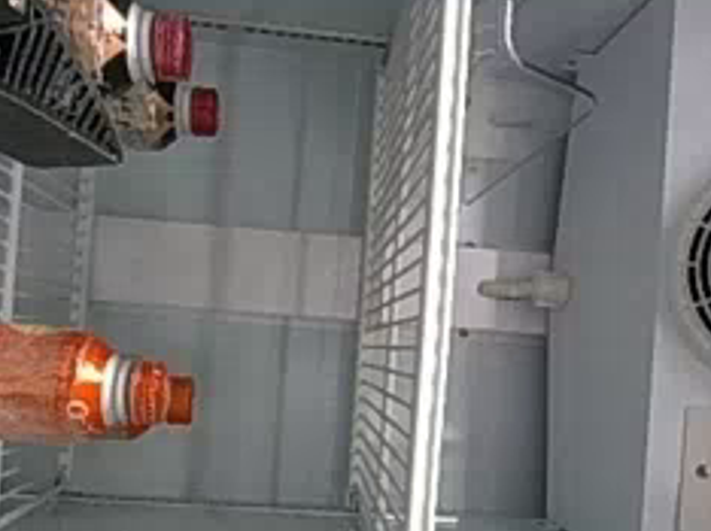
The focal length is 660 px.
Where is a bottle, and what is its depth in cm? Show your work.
Location: (16, 383)
Opposite edges: (50, 440), (60, 331)
Apparent size = √((60 - 50)² + (440 - 331)²) = 109 px
Actual size ≈ 6.2 cm
Depth = focal length × actual size / apparent size = 660 × 6.2 / 109 = 37.5 cm
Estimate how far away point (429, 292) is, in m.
0.33
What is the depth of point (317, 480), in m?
0.68
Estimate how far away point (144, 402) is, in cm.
38.6
